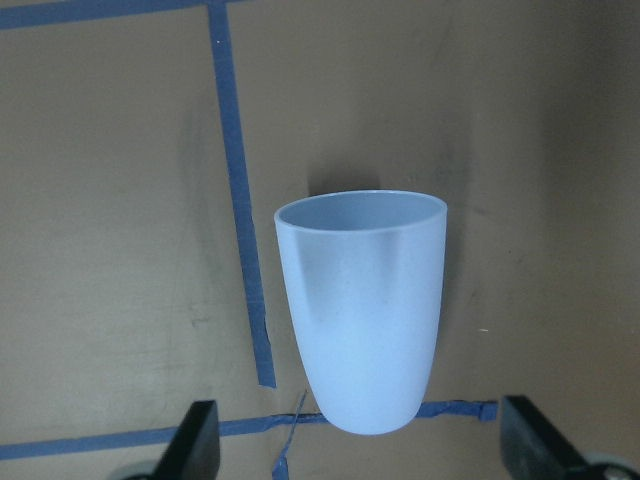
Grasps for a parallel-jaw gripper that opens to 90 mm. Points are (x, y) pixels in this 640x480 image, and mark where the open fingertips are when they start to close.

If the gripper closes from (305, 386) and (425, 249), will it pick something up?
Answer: No

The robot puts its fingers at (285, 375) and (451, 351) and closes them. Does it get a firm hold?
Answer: Yes

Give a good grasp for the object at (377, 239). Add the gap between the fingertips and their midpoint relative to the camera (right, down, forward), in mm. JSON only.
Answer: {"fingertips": [[271, 326], [455, 313]], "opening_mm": 90, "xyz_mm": [21, 38, 226]}

